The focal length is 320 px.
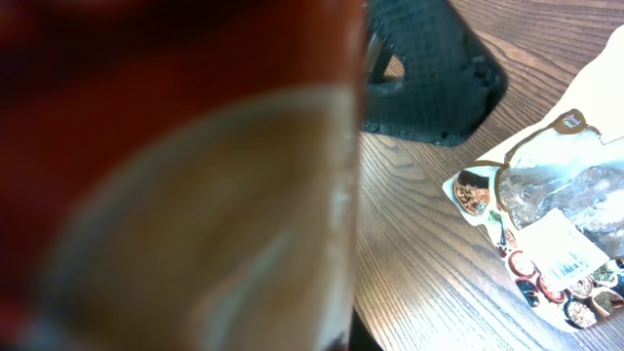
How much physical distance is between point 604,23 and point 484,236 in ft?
0.671

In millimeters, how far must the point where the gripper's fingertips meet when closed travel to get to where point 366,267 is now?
349

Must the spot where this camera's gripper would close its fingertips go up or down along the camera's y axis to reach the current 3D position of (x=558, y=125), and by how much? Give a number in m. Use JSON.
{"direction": "up", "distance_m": 0.076}

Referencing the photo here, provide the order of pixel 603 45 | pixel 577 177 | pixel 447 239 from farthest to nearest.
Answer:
pixel 447 239
pixel 603 45
pixel 577 177

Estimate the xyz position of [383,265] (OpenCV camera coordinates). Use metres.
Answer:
(0.094, 0.116, 0.400)

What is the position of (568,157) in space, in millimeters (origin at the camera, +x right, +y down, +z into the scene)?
(204, -13, 246)

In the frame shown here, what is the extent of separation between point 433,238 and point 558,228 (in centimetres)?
13.0

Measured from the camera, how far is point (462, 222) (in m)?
0.324

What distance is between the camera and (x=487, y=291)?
291 millimetres

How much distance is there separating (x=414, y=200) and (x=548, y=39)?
0.671 ft

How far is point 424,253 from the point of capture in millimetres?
354

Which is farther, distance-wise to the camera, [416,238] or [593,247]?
[416,238]

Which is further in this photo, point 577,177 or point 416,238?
point 416,238

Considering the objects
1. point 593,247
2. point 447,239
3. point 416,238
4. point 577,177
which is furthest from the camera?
point 416,238

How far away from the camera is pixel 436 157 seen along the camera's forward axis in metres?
0.367

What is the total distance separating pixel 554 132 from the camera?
0.261m

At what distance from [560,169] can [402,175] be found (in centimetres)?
17.7

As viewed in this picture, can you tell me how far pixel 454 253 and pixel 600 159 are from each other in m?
0.147

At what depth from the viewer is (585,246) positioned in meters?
0.218

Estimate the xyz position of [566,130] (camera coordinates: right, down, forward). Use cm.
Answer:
(20.9, -3.6, 25.4)

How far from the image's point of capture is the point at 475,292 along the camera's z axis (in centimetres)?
30.0

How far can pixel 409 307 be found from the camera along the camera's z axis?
13.98 inches

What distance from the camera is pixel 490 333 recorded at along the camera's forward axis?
0.281 metres

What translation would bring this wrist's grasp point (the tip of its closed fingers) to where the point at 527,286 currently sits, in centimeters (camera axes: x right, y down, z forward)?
(17.1, 5.3, 15.0)

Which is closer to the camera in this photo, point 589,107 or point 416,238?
point 589,107
